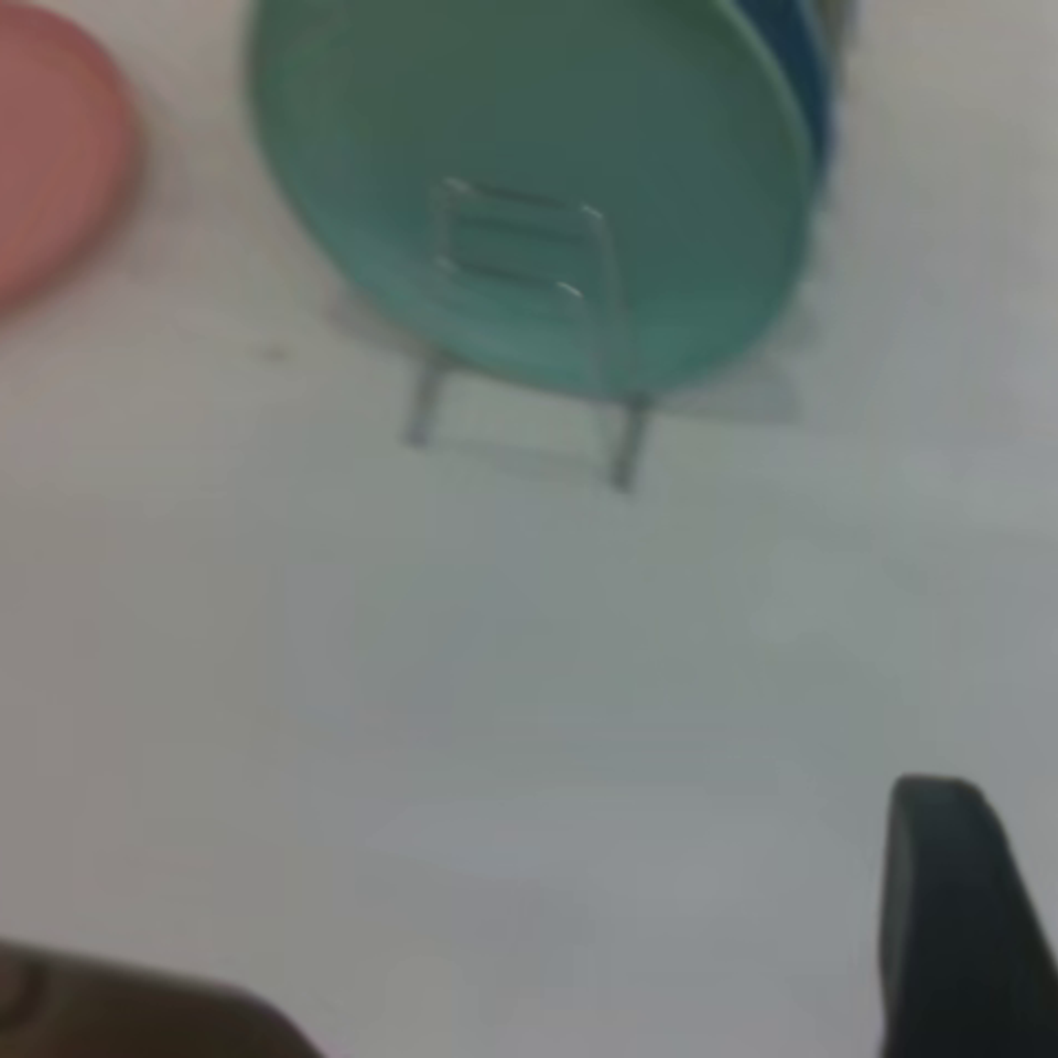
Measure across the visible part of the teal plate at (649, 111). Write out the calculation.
Actual size ≈ 19.3 cm
Edge pixels: (287, 197), (814, 197)
Size in the image = 814 − 287 = 527 px
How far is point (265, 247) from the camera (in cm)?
57.8
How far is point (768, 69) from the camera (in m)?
0.413
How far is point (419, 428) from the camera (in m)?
0.530
